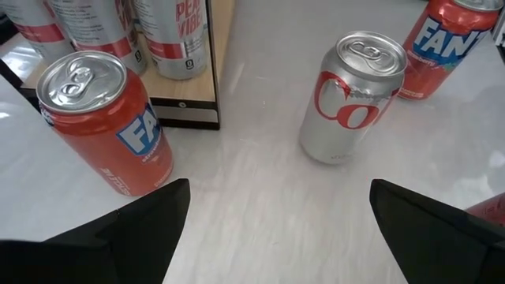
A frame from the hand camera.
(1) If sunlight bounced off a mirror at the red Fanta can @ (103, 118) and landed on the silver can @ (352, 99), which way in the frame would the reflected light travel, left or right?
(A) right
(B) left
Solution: (A) right
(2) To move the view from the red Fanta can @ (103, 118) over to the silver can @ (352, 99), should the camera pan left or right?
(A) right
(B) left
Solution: (A) right
